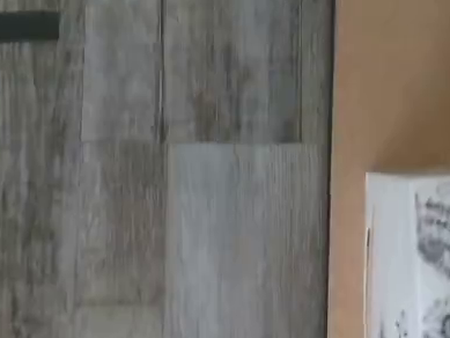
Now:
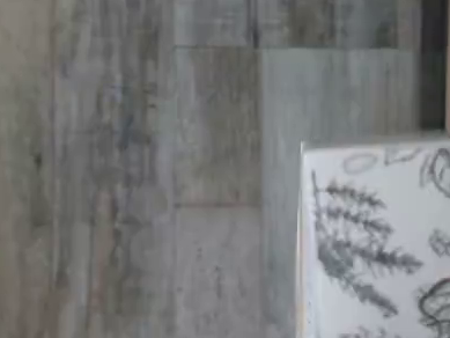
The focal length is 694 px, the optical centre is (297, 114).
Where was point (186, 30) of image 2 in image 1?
[94, 126]
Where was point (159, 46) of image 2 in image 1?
[66, 141]
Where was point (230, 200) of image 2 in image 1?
[132, 298]
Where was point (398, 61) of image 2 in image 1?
[303, 155]
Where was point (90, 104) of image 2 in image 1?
out of view
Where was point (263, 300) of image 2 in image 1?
out of view
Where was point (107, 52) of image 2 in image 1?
[15, 147]
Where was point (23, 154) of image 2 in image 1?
out of view
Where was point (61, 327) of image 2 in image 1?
out of view
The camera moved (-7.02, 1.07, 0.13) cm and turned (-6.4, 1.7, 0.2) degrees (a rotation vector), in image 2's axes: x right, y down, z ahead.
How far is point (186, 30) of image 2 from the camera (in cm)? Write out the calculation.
In image 1: (94, 126)
Lens distortion: small
Corrected for the turn = (94, 126) rotated by (6.4, -1.7, -0.2) degrees = (70, 49)
Disparity in x = 70 - 186 = -116 px
Pixels from centre = 70 - 297 = -227 px
Depth = (focal length * move right - pixels from centre * move ahead) / disparity = (694 * (-7.02) - (-227) * 0.13) / (-116) = (-4871.88 - (-29.51)) / (-116) = -4842.37 / (-116) = 41.7 cm
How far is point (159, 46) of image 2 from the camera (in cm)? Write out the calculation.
In image 1: (66, 141)
Lens distortion: small
Corrected for the turn = (66, 141) rotated by (6.4, -1.7, -0.2) degrees = (42, 64)
Disparity in x = 42 - 159 = -117 px
Pixels from centre = 42 - 297 = -255 px
Depth = (focal length * move right - pixels from centre * move ahead) / disparity = (694 * (-7.02) - (-255) * 0.13) / (-117) = (-4871.88 - (-33.15)) / (-117) = -4838.73 / (-117) = 41.4 cm
